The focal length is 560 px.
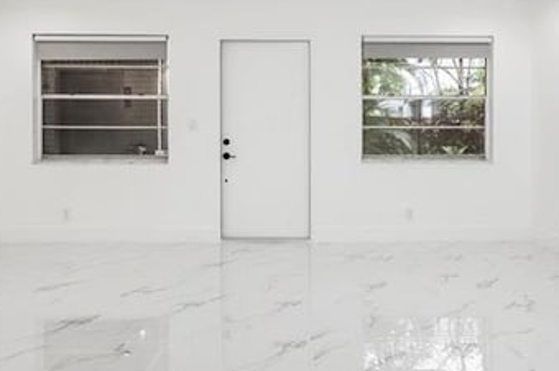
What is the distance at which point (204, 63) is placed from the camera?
569cm

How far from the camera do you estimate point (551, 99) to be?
526 cm

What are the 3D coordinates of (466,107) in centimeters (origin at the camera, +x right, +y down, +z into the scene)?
(199, -84, 589)

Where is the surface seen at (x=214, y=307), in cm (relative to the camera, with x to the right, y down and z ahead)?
(-41, 78, 361)

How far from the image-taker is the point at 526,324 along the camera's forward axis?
10.6 ft

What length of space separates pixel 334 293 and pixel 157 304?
47.6 inches

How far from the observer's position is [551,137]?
17.3 feet

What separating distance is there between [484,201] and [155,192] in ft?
11.2

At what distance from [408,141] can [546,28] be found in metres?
1.72

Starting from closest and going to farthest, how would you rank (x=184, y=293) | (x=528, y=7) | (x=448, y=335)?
(x=448, y=335), (x=184, y=293), (x=528, y=7)

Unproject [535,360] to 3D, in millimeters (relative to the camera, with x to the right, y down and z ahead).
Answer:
(1232, 841, 2691)

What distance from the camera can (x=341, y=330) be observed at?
314 centimetres

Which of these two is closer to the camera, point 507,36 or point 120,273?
point 120,273

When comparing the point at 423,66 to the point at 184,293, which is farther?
the point at 423,66

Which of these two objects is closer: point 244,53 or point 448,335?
point 448,335

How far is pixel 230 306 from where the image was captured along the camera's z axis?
3648 mm

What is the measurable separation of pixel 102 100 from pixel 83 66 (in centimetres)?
41

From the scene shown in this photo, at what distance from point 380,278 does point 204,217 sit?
216 centimetres

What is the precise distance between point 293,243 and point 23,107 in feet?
10.1

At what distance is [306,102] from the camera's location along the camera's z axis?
228 inches

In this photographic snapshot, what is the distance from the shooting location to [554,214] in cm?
525

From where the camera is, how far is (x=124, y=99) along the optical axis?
19.3ft

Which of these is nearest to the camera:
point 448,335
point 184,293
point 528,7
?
point 448,335
